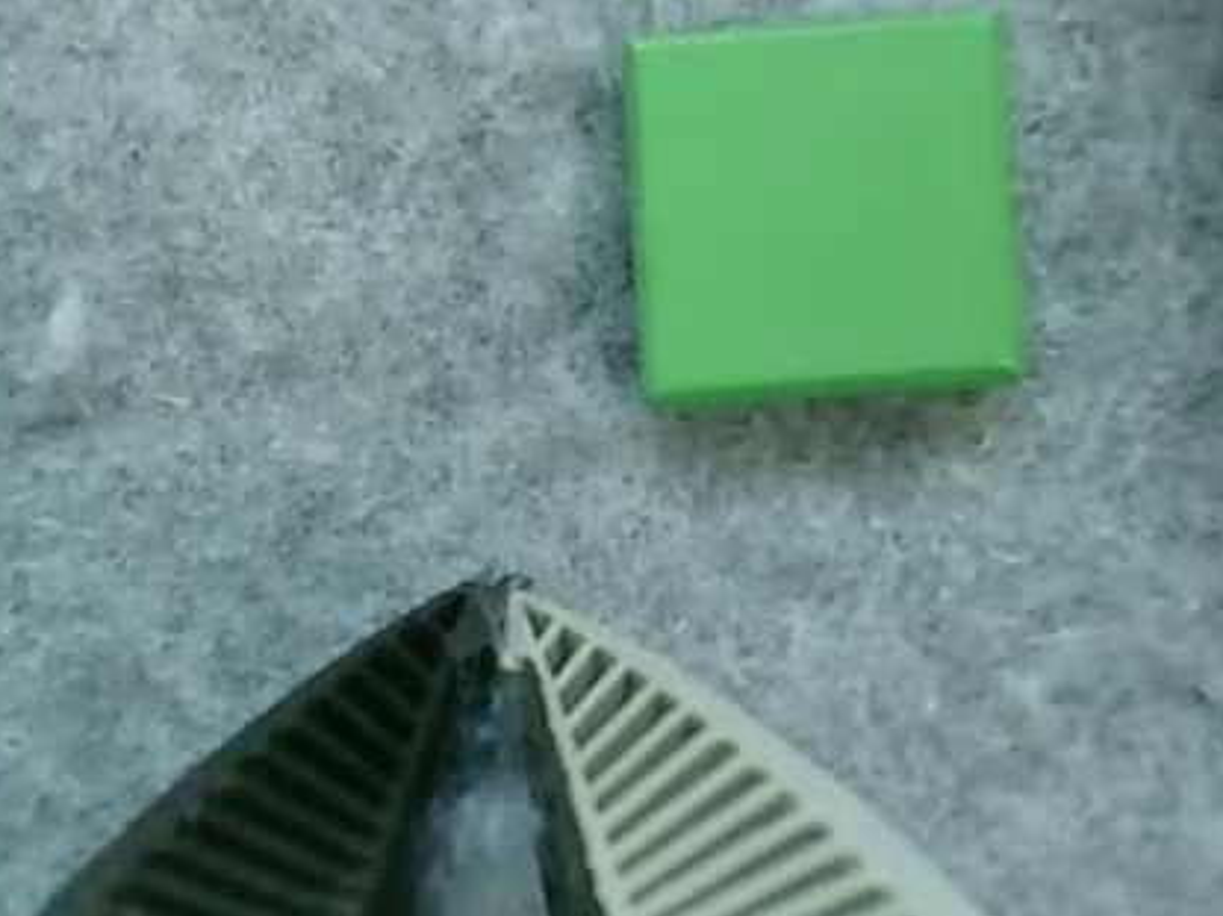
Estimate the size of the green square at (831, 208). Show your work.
Physical size ~ 3.4 cm
Endpoints: (634, 222), (1008, 197)
Apparent size = sqrt((1008 - 634)**2 + (222 - 197)**2) = 375 px
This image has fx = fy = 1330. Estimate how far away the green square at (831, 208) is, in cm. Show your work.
Depth = focal length * physical size / apparent size = 1330 * 3.4 / 375 = 12.1 cm
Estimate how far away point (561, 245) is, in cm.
13.4
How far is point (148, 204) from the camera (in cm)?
13.9
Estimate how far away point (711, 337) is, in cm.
12.2
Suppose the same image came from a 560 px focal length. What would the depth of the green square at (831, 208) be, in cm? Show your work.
Depth = focal length * physical size / apparent size = 560 * 3.4 / 375 = 5.1 cm
